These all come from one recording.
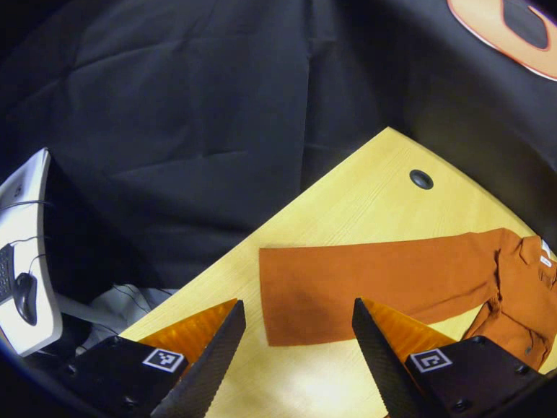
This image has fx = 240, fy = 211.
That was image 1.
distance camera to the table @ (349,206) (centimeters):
32.0
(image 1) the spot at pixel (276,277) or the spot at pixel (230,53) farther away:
spot at pixel (230,53)
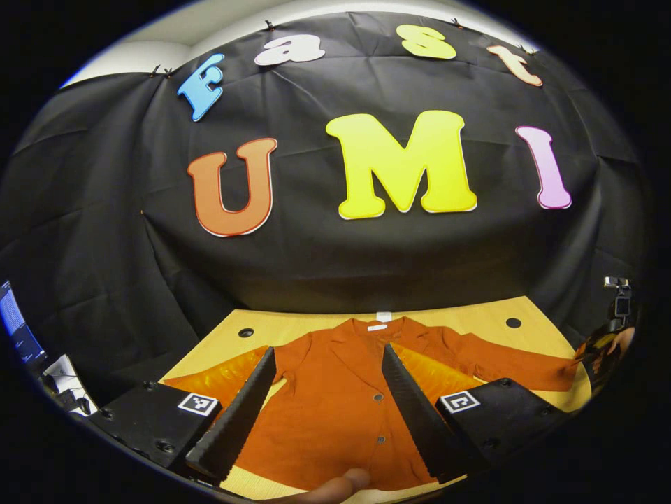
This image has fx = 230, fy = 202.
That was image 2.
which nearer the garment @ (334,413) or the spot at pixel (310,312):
garment @ (334,413)
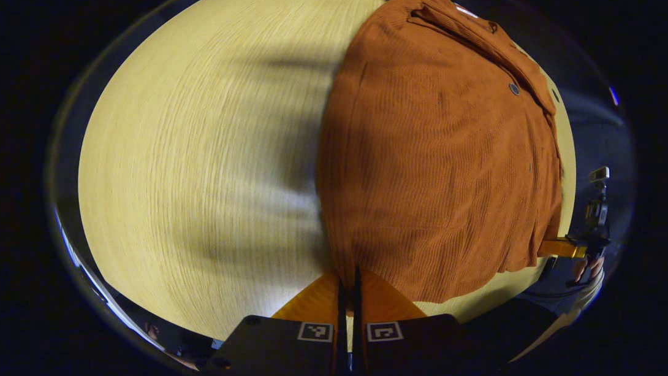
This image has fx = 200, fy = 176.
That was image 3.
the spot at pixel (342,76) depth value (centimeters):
11.6
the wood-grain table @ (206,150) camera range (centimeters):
10.7
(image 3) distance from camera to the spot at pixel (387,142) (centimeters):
12.2
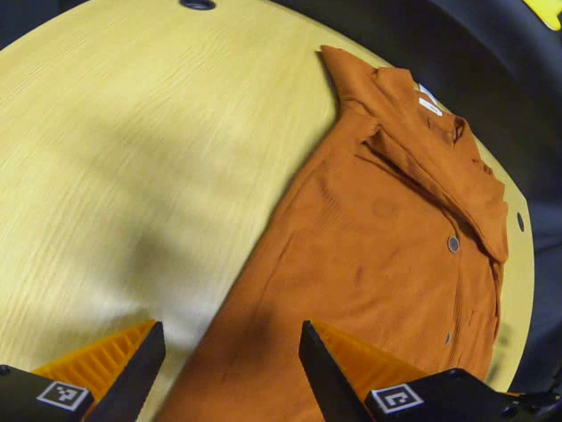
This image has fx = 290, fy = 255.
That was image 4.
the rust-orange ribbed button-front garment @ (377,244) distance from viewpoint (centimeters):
24.9
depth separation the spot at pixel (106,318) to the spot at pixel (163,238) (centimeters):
3.5
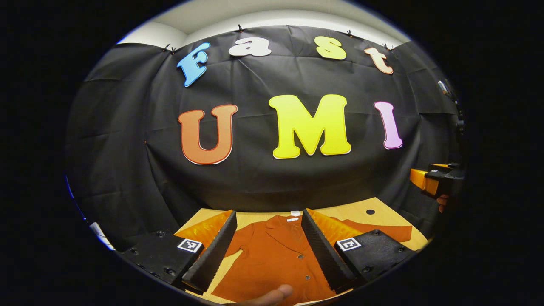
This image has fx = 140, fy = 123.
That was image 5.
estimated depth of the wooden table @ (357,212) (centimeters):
51.6
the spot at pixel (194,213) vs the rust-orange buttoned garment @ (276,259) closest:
rust-orange buttoned garment @ (276,259)
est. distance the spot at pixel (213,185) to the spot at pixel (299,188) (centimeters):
39.5
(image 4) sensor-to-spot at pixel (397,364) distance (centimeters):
9.4
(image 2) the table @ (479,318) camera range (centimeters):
51.1
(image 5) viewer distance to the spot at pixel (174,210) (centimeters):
63.3
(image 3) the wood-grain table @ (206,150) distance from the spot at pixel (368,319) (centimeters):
14.4
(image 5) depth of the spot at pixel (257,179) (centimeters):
56.8
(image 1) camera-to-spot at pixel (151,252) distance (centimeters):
78.1
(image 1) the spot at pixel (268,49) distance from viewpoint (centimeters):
36.8
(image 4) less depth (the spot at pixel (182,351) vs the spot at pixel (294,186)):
spot at pixel (182,351)
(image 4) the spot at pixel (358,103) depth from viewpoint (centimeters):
28.9
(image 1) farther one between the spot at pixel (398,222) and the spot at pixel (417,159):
spot at pixel (417,159)
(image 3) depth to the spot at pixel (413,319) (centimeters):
6.2
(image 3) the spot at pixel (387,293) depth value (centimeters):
9.3
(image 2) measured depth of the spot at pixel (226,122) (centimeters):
51.2
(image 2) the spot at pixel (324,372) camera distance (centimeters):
43.5
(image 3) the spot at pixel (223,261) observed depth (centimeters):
11.8
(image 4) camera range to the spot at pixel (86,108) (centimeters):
17.9
